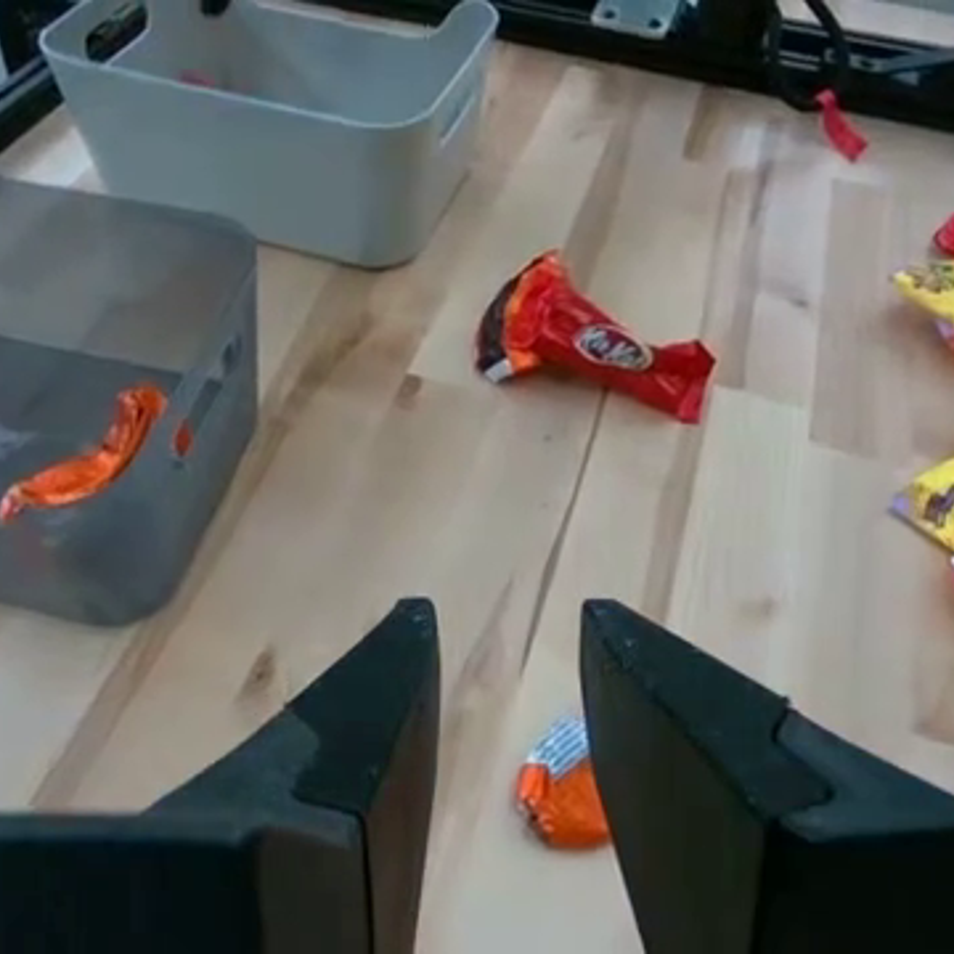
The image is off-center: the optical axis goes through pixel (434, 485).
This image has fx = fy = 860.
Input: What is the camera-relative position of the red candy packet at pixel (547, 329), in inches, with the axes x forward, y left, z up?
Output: 14.6, -1.9, 2.6
